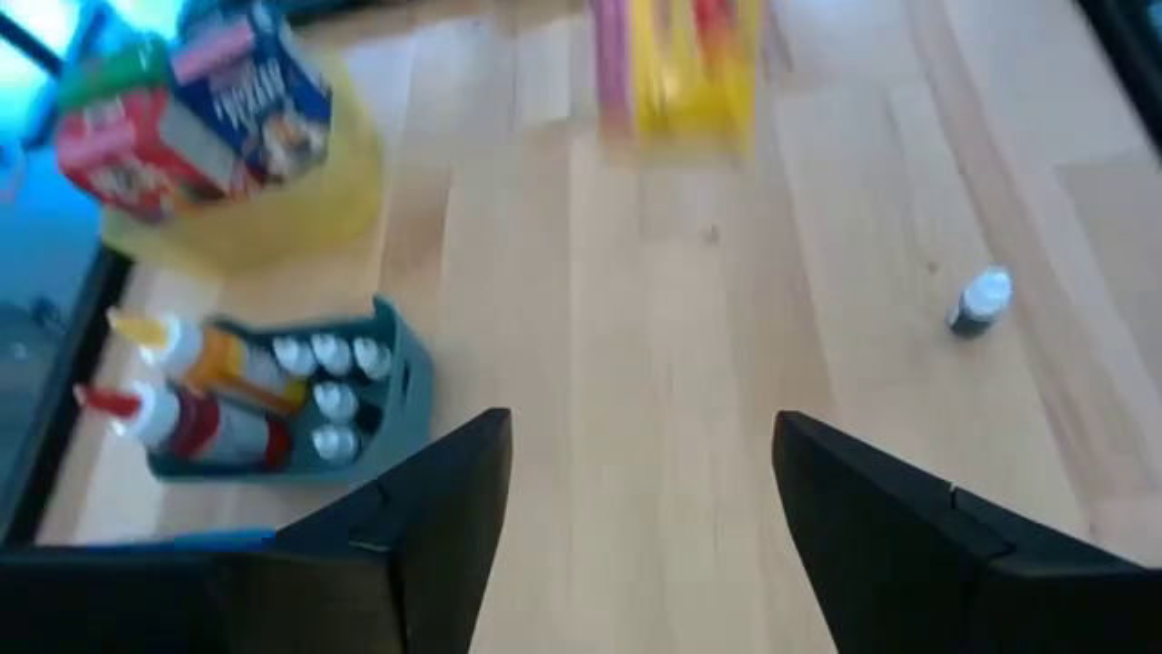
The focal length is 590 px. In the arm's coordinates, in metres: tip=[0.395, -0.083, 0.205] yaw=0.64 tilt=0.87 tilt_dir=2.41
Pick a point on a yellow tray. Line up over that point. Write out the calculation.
Yellow tray: pixel (304, 217)
Going straight down, the gripper lands at: (707, 568)
Error right in the picture: about -0.257 m
Error up in the picture: about 0.235 m
Picture right, in the arm's axes = (cos(yaw), sin(yaw)) = (cos(0.64), sin(0.64)) = (0.802, 0.597)
Picture up, in the arm's axes = (-sin(yaw), cos(yaw)) = (-0.597, 0.802)
Move = error right * picture right + error up * picture up = -0.257 * (0.802, 0.597) + 0.235 * (-0.597, 0.802) = (-0.346, 0.035) m
Target = tip + move = (0.395, -0.083) + (-0.346, 0.035) = (0.049, -0.048) m
Length of the move = sqrt((-0.346)^2 + 0.035^2) = 0.348 m
Lined up before moving (within 0.02 m)? 0.348 >= 0.02, so no
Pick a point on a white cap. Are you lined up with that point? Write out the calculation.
White cap: pixel (990, 289)
Going straight down, the gripper lands at: (707, 568)
Error right in the picture: about 0.142 m
Error up in the picture: about 0.110 m
Picture right, in the arm's axes = (cos(yaw), sin(yaw)) = (cos(0.64), sin(0.64)) = (0.802, 0.597)
Picture up, in the arm's axes = (-sin(yaw), cos(yaw)) = (-0.597, 0.802)
Move = error right * picture right + error up * picture up = 0.142 * (0.802, 0.597) + 0.110 * (-0.597, 0.802) = (0.048, 0.173) m
Target = tip + move = (0.395, -0.083) + (0.048, 0.173) = (0.443, 0.090) m
Length of the move = sqrt(0.048^2 + 0.173^2) = 0.180 m
Lined up (within 0.02 m)? 0.180 >= 0.02, so no
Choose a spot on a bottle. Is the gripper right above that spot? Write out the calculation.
Bottle: pixel (204, 356)
Going straight down, the gripper lands at: (707, 568)
Error right in the picture: about -0.255 m
Error up in the picture: about 0.105 m
Picture right, in the arm's axes = (cos(yaw), sin(yaw)) = (cos(0.64), sin(0.64)) = (0.802, 0.597)
Picture up, in the arm's axes = (-sin(yaw), cos(yaw)) = (-0.597, 0.802)
Move = error right * picture right + error up * picture up = -0.255 * (0.802, 0.597) + 0.105 * (-0.597, 0.802) = (-0.267, -0.068) m
Target = tip + move = (0.395, -0.083) + (-0.267, -0.068) = (0.128, -0.151) m
Length of the move = sqrt((-0.267)^2 + (-0.068)^2) = 0.276 m
Lined up (within 0.02 m)? 0.276 >= 0.02, so no
